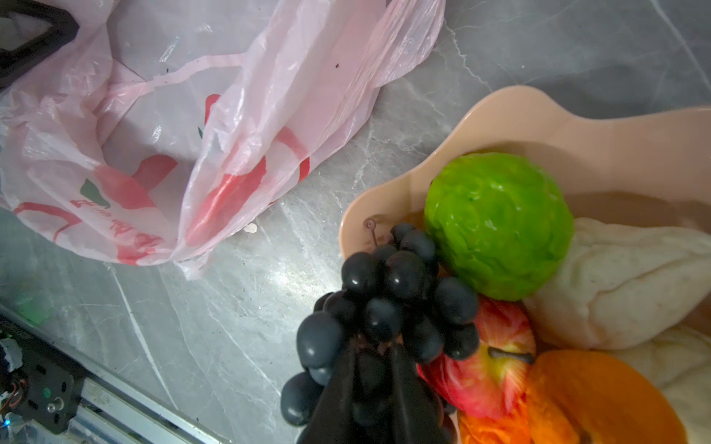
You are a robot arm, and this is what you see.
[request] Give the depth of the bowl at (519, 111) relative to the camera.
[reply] 5.0 in
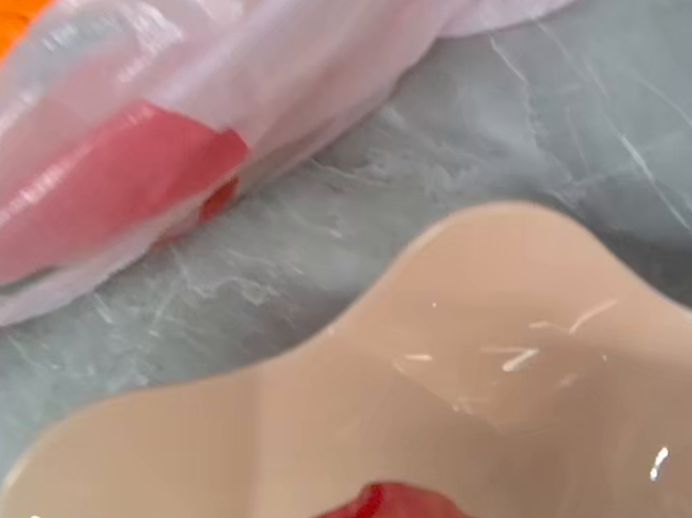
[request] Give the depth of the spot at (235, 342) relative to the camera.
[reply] 8.0 in
